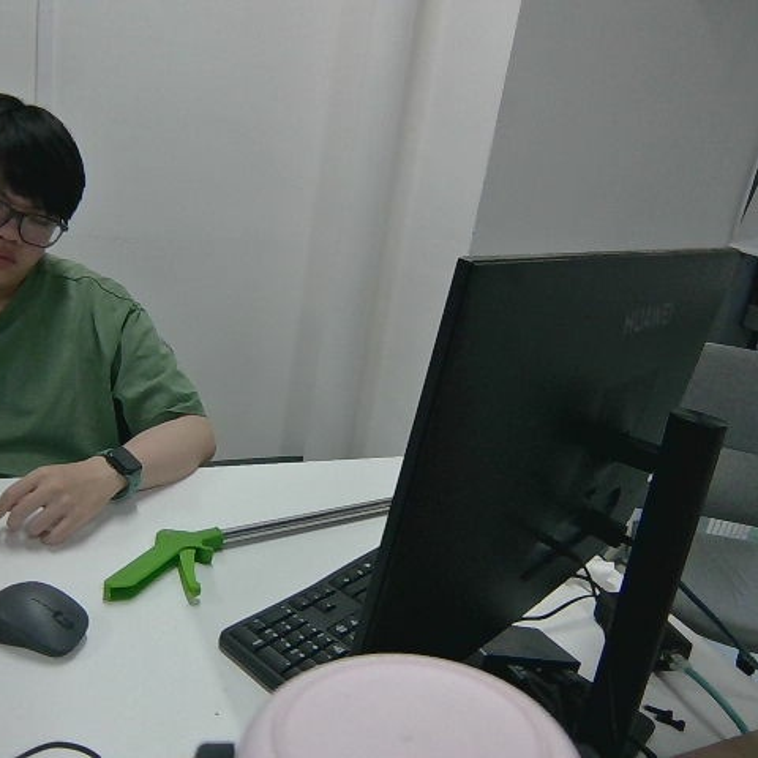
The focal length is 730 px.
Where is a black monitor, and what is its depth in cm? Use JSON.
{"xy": [566, 359], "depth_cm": 48.2}
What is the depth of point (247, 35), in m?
2.062
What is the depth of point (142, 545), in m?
0.868
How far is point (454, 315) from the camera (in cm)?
37.5
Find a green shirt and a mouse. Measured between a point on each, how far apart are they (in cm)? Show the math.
Green shirt: pixel (70, 371), depth ≈ 106.2 cm
Mouse: pixel (29, 615), depth ≈ 68.7 cm
Offset across the image ≈ 25.0 cm
Depth offset = 106.2 − 68.7 = 37.5 cm
Straight-line distance = √(offset across the image² + depth offset²) = √(25.0² + 37.5²) = 45.1 cm
